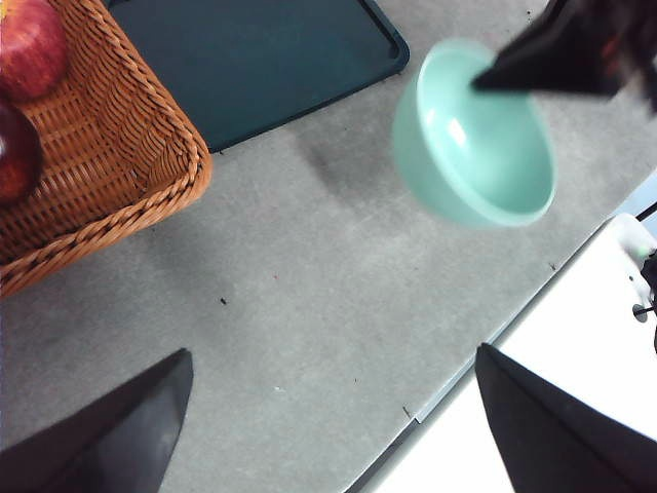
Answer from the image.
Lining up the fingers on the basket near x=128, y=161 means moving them 148 mm left and 11 mm up.
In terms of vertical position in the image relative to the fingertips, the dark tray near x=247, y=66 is further up.
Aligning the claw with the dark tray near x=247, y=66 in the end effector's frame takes 79 mm left and 76 mm up.
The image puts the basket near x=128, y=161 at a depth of 333 mm.
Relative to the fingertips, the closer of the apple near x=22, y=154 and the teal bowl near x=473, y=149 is the apple.
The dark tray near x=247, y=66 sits 411 mm from the camera.
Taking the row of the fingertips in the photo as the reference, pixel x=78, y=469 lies below it.
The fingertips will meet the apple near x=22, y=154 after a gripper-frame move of 178 mm left, 28 mm up and 160 mm forward.
